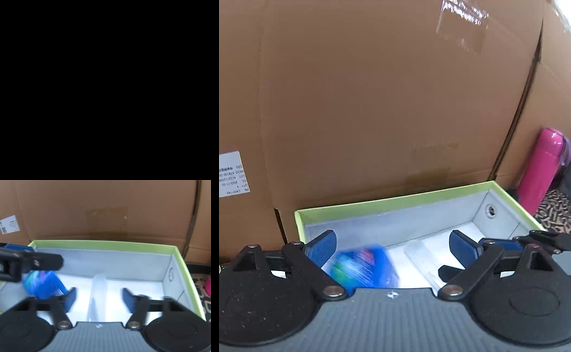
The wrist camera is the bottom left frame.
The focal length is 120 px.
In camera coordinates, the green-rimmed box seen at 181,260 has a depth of six inches.
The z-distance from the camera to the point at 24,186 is six inches.
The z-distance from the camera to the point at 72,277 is ten inches.
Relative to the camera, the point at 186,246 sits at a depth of eight inches.
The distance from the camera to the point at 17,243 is nine inches.
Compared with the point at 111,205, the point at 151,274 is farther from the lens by two inches.
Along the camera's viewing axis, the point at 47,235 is eight inches out.
